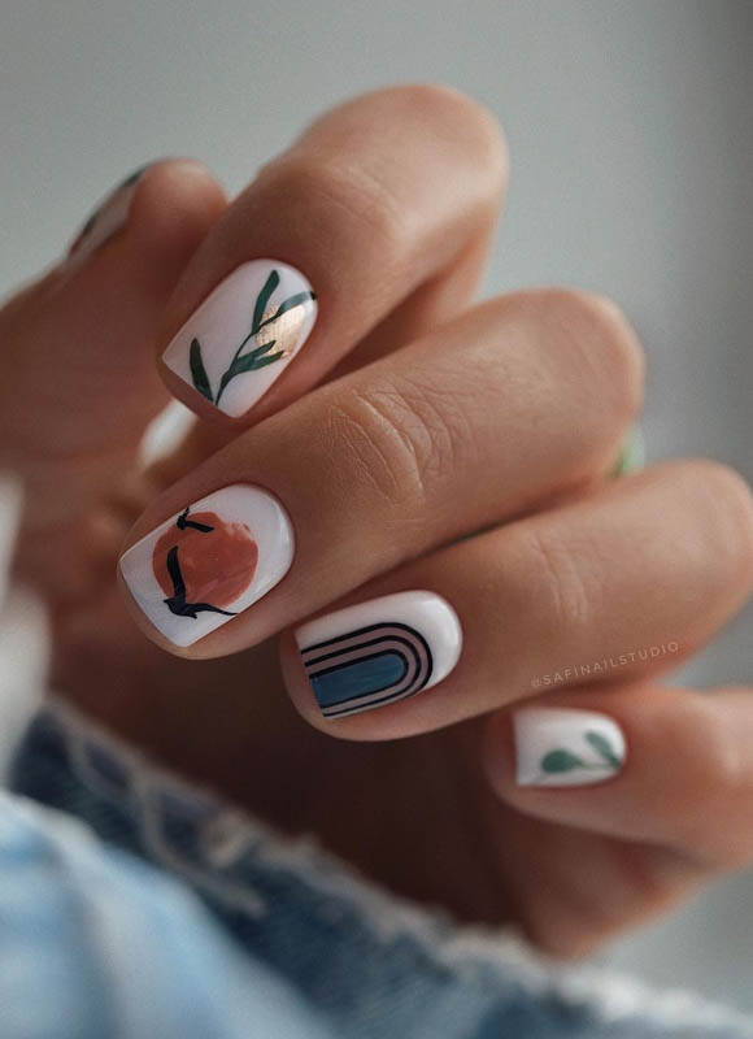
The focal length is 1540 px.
Report the longest visible dimension of the short square nail at pixel (x=209, y=561). In cm, please.
Answer: About 1.4 centimetres
Please work out how wide the short square nail at pixel (x=209, y=561) is. In cm, please.
Answer: About 0.9 centimetres
